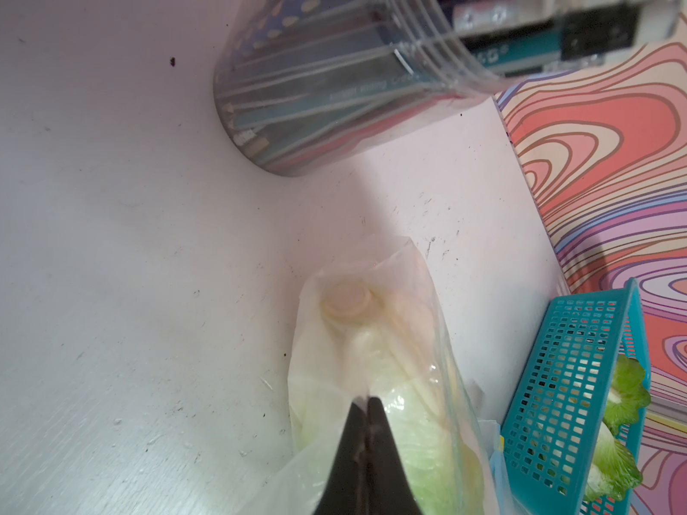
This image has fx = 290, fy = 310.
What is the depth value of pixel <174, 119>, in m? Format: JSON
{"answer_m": 0.165}

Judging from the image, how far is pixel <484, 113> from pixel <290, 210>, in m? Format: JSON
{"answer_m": 0.278}

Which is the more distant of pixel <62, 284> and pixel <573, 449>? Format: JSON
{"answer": "pixel <573, 449>"}

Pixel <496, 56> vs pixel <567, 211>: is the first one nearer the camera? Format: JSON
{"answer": true}

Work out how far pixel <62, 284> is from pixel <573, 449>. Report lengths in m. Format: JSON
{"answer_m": 0.464}

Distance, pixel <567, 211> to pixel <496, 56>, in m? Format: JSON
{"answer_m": 0.497}

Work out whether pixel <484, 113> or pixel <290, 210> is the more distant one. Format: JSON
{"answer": "pixel <484, 113>"}

